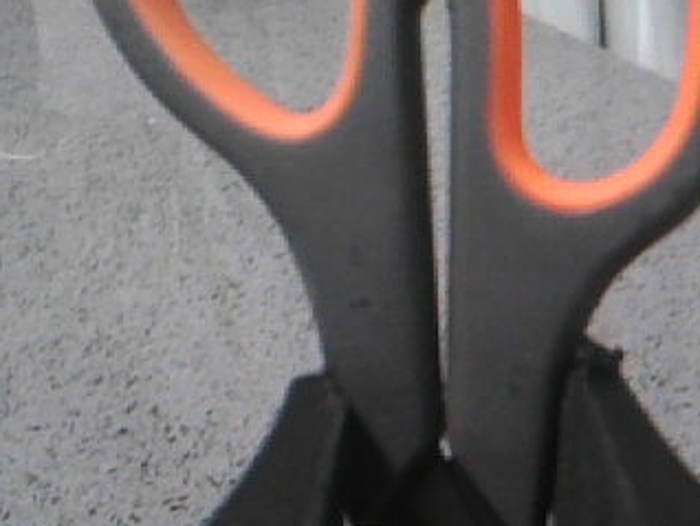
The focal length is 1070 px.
Of the two, pixel (23, 263) and pixel (219, 49), the one nearest the camera is pixel (23, 263).
From the lens, pixel (351, 351) is about 10.9 centimeters away.
From the viewpoint of this photo, pixel (333, 137) is 10.7 centimeters away.
From the lens, pixel (267, 192) is about 11.1 centimeters away.
The scene depth at pixel (146, 16) is 11.7 centimeters.
The distance from the camera to pixel (260, 331) is 38.2 centimeters.
